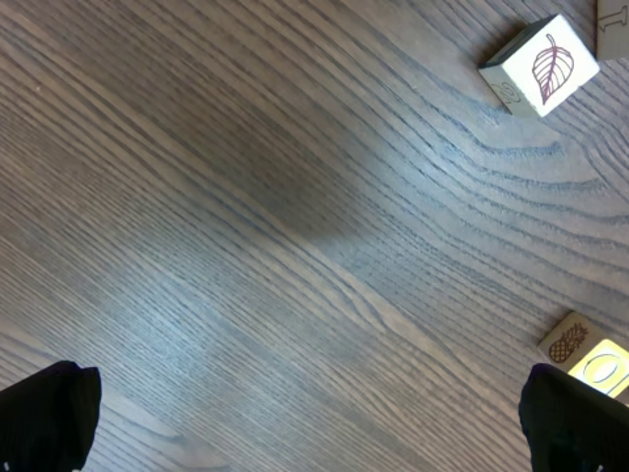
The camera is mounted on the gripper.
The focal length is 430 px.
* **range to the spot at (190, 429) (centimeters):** 27.9
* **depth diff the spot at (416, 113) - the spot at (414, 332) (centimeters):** -3.7
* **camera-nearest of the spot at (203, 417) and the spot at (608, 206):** spot at (608, 206)
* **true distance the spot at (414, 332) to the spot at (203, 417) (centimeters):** 14.8
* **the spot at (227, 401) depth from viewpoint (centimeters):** 27.2
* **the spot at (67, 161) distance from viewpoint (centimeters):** 22.7
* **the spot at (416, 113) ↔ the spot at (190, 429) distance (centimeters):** 24.1
